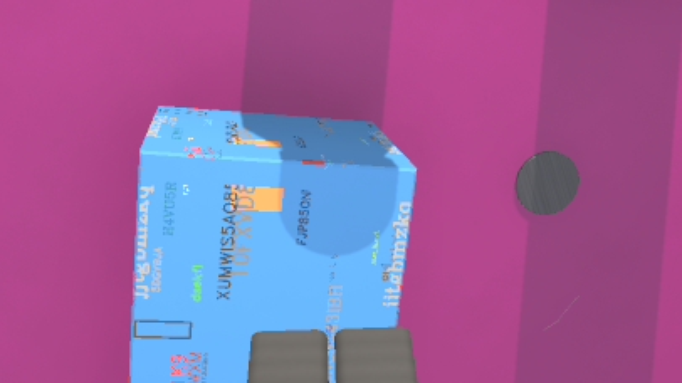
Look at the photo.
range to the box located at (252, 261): 229 millimetres
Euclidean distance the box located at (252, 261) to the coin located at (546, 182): 137 millimetres
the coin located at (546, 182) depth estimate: 312 millimetres
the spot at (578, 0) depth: 295 millimetres
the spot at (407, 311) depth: 321 millimetres
